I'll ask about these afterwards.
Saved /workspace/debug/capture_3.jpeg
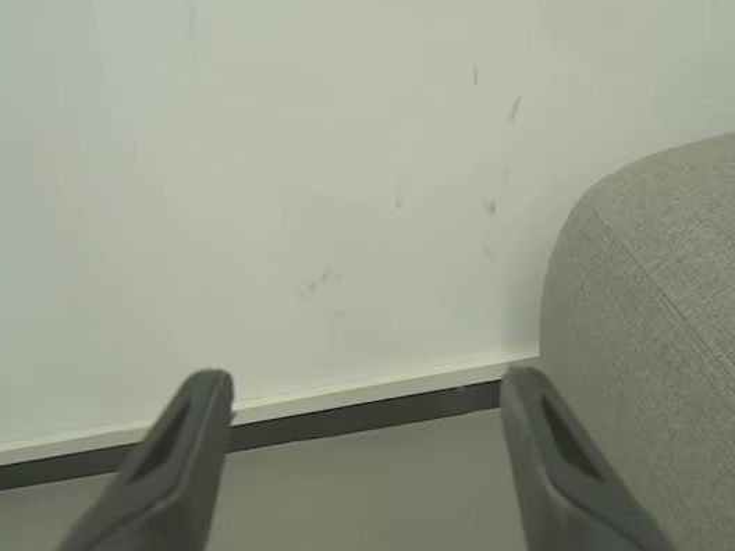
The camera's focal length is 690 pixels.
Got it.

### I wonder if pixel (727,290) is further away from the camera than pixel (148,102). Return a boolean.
false

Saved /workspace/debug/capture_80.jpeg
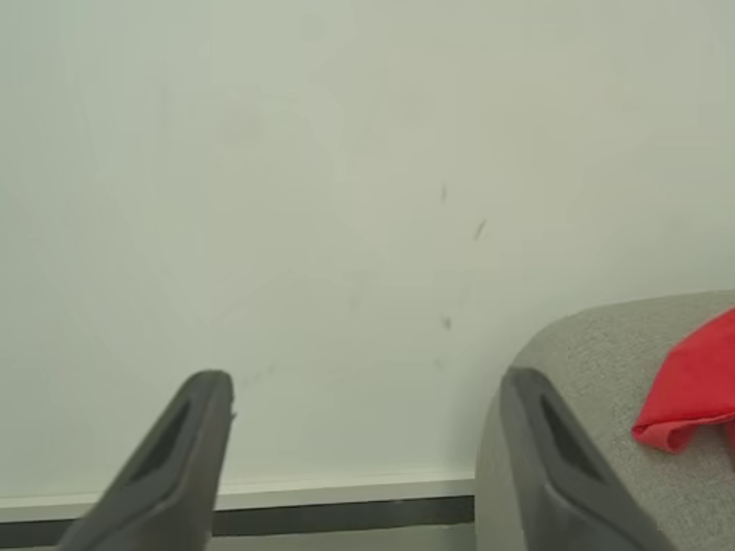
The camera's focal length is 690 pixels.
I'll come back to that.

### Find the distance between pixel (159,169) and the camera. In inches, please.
23.7 in

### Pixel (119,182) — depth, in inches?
23.9 in

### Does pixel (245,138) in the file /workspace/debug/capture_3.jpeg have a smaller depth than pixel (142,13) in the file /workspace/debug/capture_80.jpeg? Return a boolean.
false

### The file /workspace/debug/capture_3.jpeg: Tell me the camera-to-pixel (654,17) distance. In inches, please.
23.7 in

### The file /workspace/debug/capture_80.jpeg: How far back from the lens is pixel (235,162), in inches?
23.6 in

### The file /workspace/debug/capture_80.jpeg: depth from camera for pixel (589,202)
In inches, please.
23.9 in

